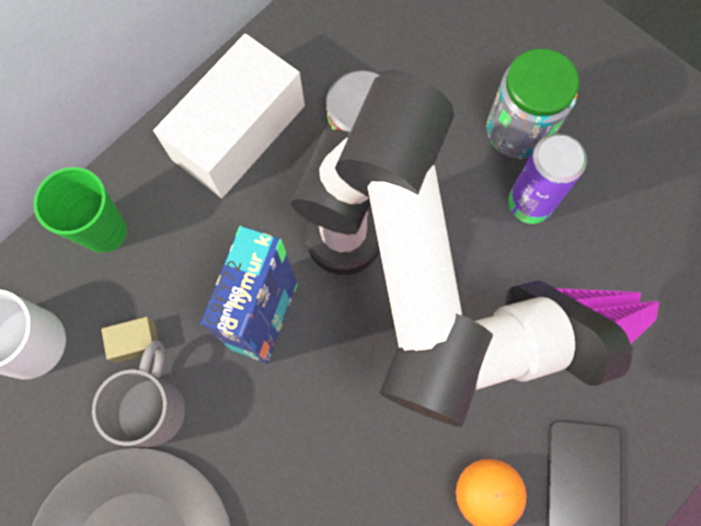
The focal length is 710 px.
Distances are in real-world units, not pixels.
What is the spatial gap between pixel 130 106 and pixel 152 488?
24.13 inches

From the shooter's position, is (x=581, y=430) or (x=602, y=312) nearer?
(x=602, y=312)

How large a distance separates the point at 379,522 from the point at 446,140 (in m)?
0.443

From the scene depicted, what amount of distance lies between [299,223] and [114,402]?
285 millimetres

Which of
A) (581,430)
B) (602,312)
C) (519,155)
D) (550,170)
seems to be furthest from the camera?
(519,155)

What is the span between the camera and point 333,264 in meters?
0.784

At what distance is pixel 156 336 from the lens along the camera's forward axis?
0.792 meters

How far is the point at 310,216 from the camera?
2.181ft

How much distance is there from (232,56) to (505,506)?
561mm

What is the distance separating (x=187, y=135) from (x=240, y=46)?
12.2 cm

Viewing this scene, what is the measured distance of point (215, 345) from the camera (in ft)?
2.610

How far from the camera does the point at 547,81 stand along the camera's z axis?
744 mm

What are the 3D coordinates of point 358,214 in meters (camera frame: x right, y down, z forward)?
(0.007, -0.044, 0.635)

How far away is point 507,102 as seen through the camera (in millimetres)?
759

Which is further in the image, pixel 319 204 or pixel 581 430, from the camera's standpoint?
pixel 581 430

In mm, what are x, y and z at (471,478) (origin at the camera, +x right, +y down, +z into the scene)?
(120, 213, 703)

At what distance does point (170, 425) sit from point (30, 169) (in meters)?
0.504

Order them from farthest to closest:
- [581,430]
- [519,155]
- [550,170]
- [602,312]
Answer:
[519,155]
[581,430]
[550,170]
[602,312]

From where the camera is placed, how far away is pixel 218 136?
777mm

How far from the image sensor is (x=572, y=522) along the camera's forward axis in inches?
28.82

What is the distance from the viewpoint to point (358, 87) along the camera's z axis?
0.841 m

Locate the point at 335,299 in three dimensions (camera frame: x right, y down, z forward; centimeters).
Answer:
(-1.7, 4.2, 80.8)
